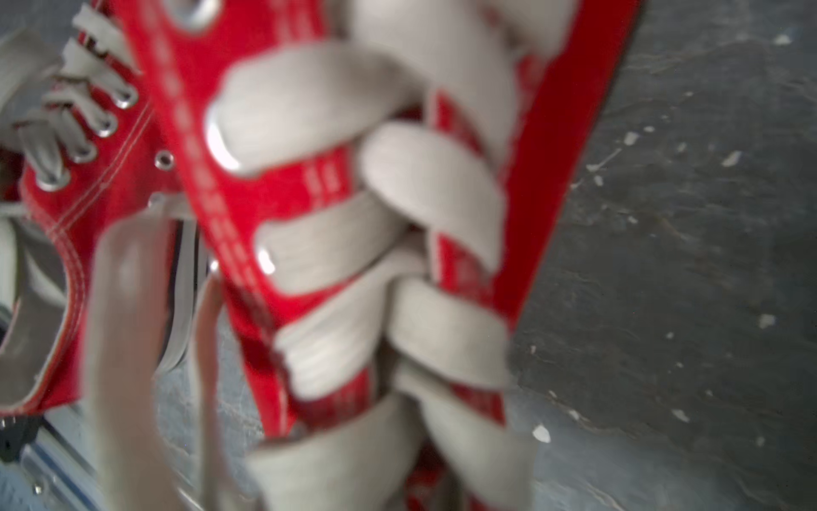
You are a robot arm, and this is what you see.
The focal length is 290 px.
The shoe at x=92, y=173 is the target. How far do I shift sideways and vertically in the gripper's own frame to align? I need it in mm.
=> Move 131 millimetres to the left and 62 millimetres up.
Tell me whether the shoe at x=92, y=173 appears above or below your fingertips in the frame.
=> The shoe at x=92, y=173 appears above the fingertips in the frame.
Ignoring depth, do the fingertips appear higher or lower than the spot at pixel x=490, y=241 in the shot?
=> In the shot, the fingertips appear lower than the spot at pixel x=490, y=241.
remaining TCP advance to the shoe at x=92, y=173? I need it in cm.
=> 6.2 centimetres or so.
